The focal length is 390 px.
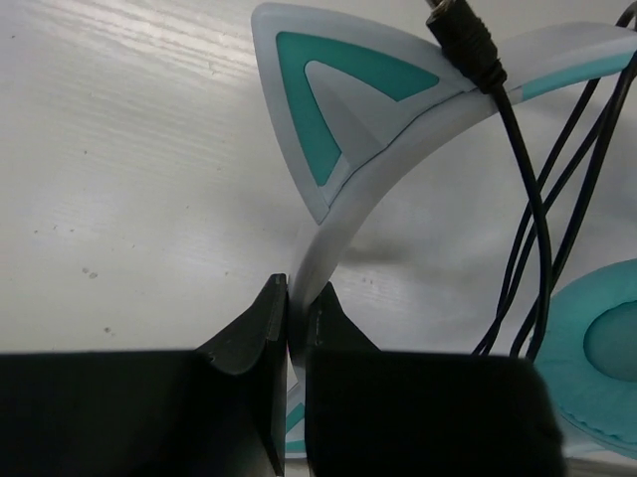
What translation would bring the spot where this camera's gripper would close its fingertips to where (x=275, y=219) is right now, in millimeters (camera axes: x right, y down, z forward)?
(-20, -30, 84)

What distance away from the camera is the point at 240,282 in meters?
0.246

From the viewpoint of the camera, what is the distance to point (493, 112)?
0.088 metres

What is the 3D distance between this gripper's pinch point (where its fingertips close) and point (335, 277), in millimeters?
104

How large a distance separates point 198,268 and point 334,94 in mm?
175

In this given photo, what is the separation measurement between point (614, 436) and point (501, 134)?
162 millimetres

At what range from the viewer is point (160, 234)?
22.9 cm

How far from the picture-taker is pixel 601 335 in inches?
6.39

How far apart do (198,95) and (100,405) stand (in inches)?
7.90

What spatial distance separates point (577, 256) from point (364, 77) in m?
0.251

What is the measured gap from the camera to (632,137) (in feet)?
0.790

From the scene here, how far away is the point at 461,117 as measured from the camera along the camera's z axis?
0.288ft

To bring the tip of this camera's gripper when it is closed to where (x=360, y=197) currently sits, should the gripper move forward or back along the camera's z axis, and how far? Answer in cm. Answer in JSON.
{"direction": "back", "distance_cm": 5.0}

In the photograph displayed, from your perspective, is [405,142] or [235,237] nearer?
[405,142]

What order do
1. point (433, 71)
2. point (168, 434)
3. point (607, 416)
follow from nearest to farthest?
point (168, 434) → point (433, 71) → point (607, 416)

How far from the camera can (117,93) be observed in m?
0.200

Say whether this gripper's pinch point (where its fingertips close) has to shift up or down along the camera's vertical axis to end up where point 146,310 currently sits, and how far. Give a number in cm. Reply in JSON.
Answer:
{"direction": "down", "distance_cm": 2.7}

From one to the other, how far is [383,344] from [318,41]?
0.745ft

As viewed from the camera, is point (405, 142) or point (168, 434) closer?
point (168, 434)

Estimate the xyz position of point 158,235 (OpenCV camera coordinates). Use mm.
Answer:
(-94, -4, 229)

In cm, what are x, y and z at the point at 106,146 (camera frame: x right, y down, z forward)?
(-11.4, -5.1, 20.8)

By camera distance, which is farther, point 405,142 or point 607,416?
point 607,416

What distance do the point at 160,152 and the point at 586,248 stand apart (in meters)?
0.281

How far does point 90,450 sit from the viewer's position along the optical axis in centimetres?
2.9

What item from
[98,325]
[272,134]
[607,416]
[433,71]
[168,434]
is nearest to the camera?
[168,434]

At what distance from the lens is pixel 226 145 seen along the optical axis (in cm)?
21.5

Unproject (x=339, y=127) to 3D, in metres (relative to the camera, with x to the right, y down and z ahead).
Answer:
(0.005, -0.028, 0.094)
